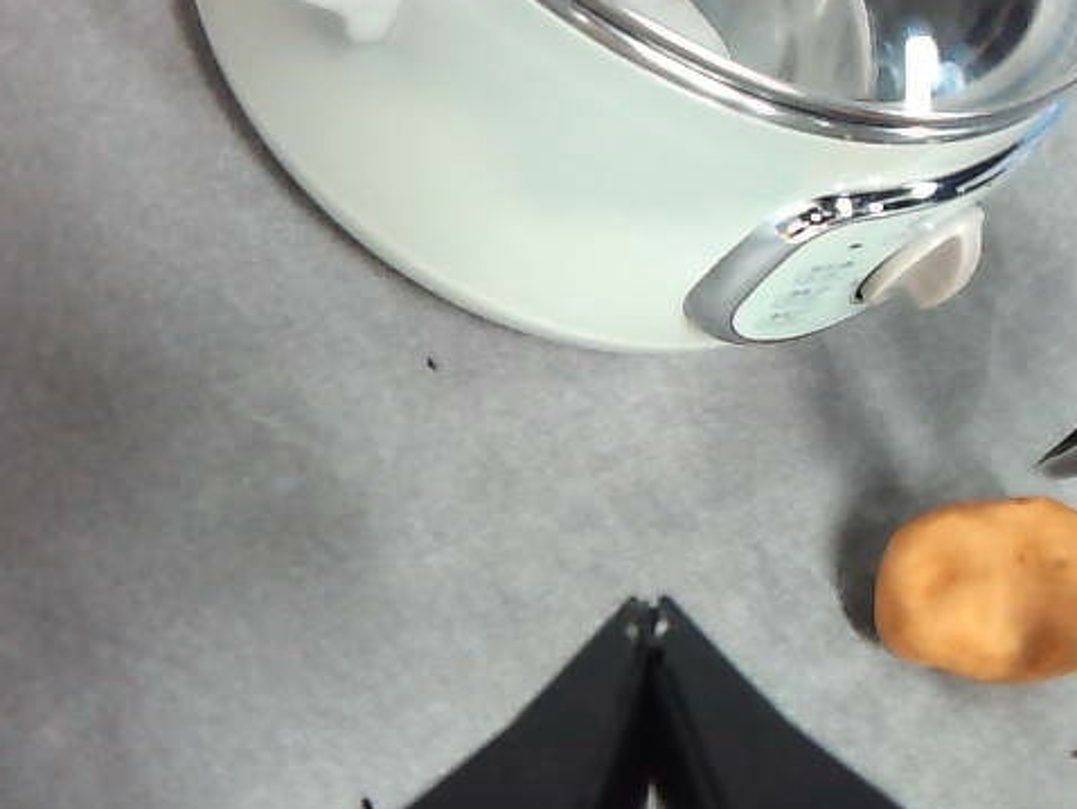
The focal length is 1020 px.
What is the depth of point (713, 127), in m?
0.211
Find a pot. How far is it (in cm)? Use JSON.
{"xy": [566, 179], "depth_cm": 23.2}
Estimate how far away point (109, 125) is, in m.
0.294
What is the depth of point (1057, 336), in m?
0.427
